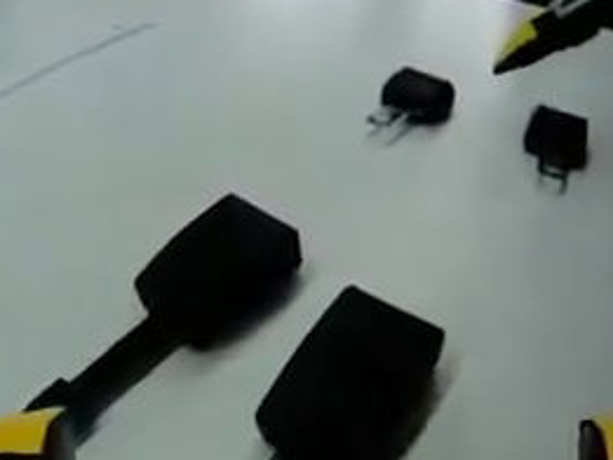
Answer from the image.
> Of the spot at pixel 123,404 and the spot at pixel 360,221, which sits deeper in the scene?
The spot at pixel 360,221
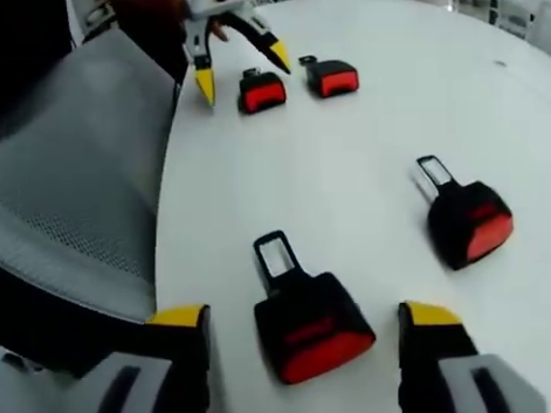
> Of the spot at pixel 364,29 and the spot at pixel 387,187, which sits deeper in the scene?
The spot at pixel 364,29
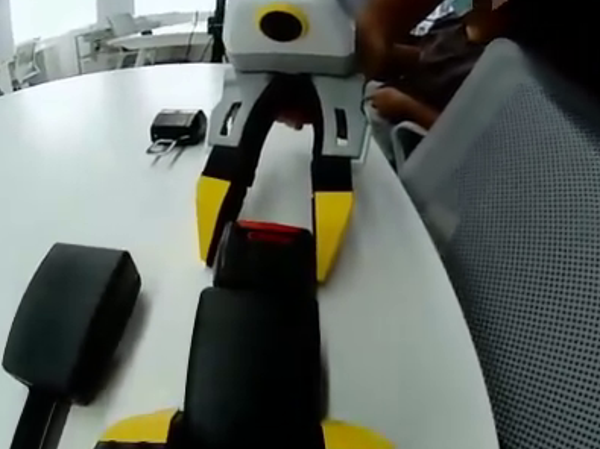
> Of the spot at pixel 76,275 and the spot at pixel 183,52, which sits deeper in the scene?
The spot at pixel 183,52
